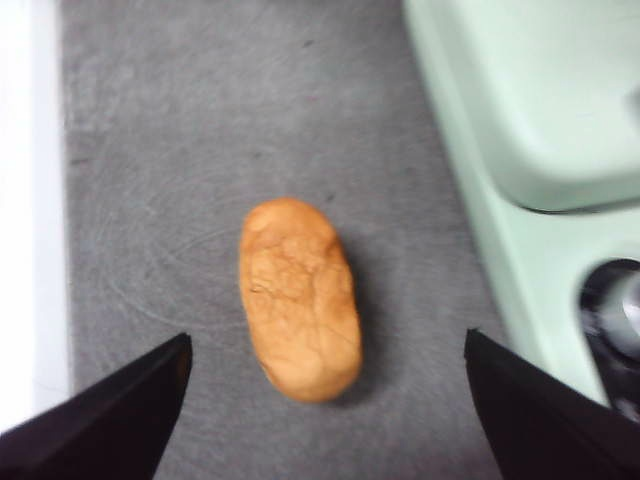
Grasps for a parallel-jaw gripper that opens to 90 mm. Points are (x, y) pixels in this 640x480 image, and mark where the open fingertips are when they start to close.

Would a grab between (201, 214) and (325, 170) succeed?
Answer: No

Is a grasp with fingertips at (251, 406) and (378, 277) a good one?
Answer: Yes

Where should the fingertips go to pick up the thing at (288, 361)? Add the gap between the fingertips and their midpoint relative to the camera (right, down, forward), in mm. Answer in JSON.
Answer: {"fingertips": [[224, 315], [368, 293]], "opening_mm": 71, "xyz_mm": [-15, 32, 220]}

